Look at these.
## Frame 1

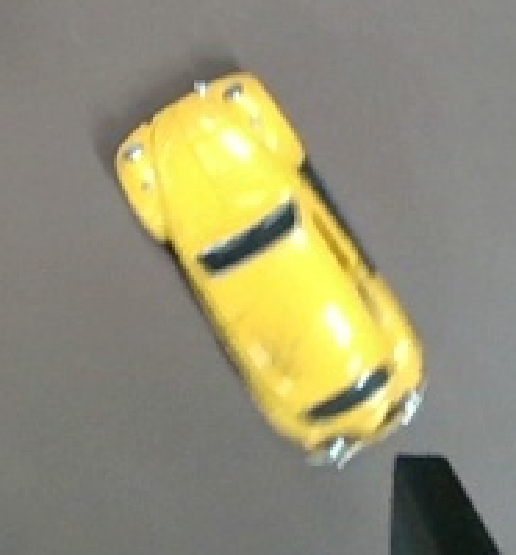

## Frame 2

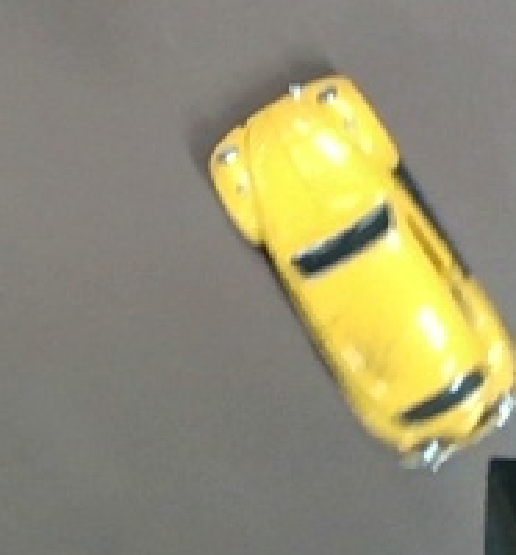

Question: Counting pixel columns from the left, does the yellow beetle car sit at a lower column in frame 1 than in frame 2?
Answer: yes

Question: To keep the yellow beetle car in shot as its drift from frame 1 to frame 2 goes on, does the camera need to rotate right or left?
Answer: right

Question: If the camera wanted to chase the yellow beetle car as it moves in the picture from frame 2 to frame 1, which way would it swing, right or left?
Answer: left

